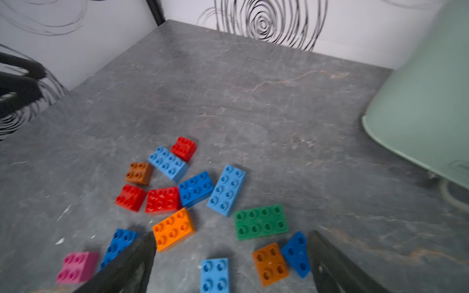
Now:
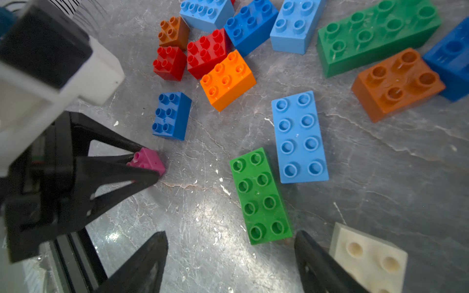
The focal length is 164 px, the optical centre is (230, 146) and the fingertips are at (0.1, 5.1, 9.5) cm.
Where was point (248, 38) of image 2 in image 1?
[192, 201]
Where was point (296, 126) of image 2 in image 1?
[214, 288]
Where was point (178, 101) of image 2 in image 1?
[131, 241]
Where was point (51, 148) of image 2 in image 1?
out of view
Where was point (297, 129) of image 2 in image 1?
[214, 291]
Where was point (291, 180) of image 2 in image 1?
out of view
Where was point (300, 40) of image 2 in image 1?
[224, 215]
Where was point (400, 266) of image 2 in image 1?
out of view
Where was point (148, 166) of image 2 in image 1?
out of view
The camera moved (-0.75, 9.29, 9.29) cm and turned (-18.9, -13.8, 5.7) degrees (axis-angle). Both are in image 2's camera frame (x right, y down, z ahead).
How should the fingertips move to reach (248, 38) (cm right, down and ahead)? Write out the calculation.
In image 1: (192, 201)
Lens distortion: small, but non-square pixels can throw off triangulation
Depth by eye ≈ 16.3 cm
Right of the camera ≈ 1.8 cm
Down from the camera ≈ -9.9 cm
Offset = (right, down, depth) - fingertips = (1.8, -9.9, 16.3) - (0.1, 5.1, 9.5) = (1.7, -15.0, 6.8) cm
Would the fingertips close on that exact spot? no
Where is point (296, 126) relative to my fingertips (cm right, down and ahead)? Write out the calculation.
In image 1: (214, 288)
Lens distortion: small, but non-square pixels can throw off triangulation
Depth by eye ≈ 12.5 cm
Right of the camera = (x - centre x) × depth / focal length = (296 - 230) × 12.5 / 164 = 5.0 cm
Down from the camera = (y - centre y) × depth / focal length = (126 - 146) × 12.5 / 164 = -1.5 cm
Offset = (right, down, depth) - fingertips = (5.0, -1.5, 12.5) - (0.1, 5.1, 9.5) = (4.9, -6.6, 3.0) cm
Would the fingertips close on that exact spot? no
